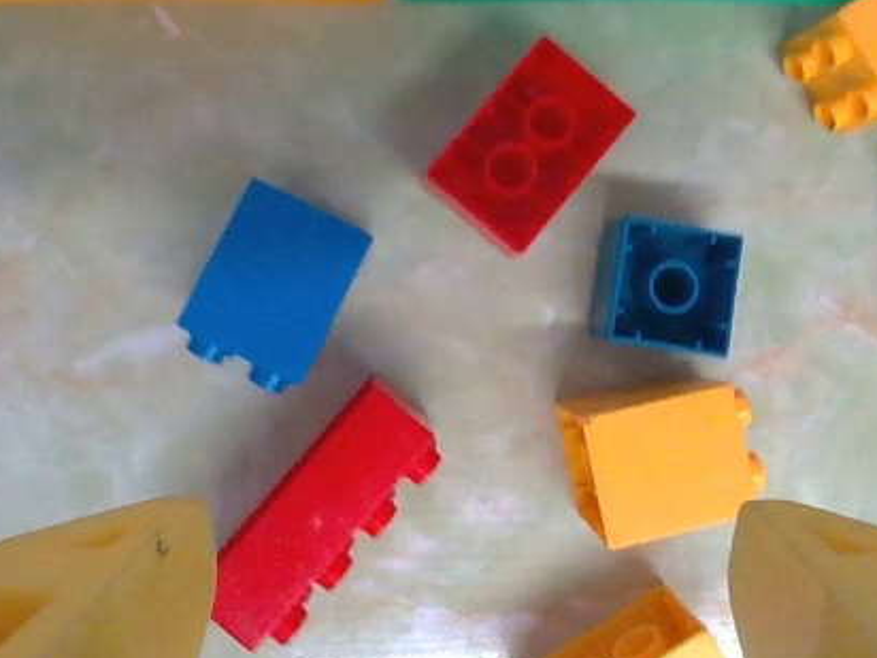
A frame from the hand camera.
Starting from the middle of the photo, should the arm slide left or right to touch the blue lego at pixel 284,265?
left
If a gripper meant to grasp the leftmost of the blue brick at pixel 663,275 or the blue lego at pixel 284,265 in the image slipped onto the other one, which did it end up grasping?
the blue brick
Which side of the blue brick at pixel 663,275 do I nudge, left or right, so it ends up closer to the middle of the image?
right
